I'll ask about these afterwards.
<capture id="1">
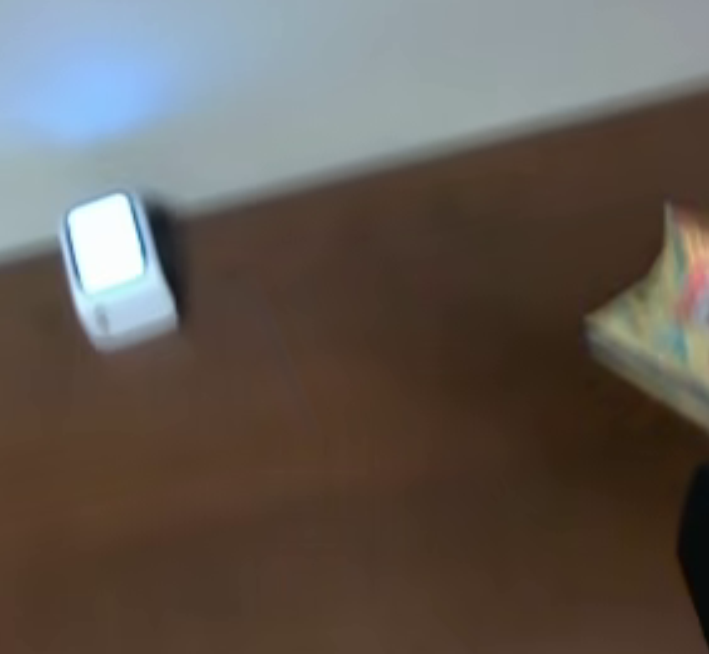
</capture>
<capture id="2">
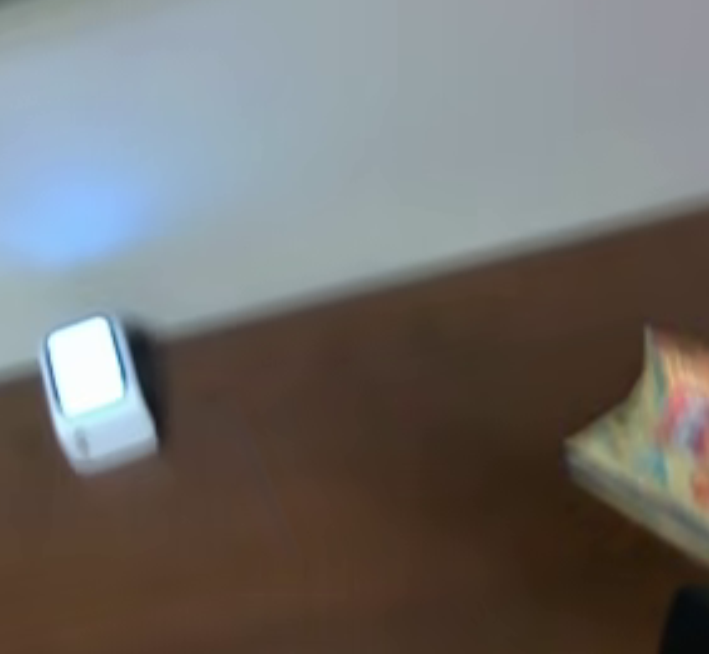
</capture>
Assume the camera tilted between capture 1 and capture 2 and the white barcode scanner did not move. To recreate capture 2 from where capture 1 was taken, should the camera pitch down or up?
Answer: up
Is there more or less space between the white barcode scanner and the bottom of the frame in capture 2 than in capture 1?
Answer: less
